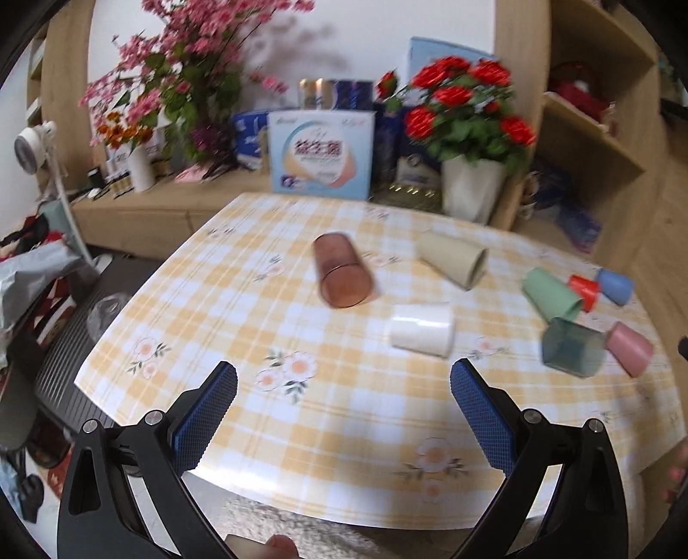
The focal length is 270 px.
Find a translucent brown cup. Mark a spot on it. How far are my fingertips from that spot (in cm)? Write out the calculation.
Where the fingertips would meet: at (341, 354), depth ≈ 13.1 cm
Translucent brown cup: at (345, 278), depth ≈ 31.8 cm
Forward = object depth - fingertip depth = 31.8 - 13.1 = 18.7 cm
Right of the fingertips ≈ 0.3 cm
Down from the fingertips ≈ -4.4 cm
Straight-line distance = √(forward² + right² + down²) = √(18.7² + 0.3² + (-4.4)²) = 19.2 cm
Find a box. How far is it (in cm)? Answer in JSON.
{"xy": [321, 152], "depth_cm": 61.6}
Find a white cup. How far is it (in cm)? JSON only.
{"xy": [424, 329], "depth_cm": 26.8}
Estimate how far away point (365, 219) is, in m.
0.543
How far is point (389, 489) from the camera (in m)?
0.183
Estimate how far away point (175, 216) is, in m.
0.708
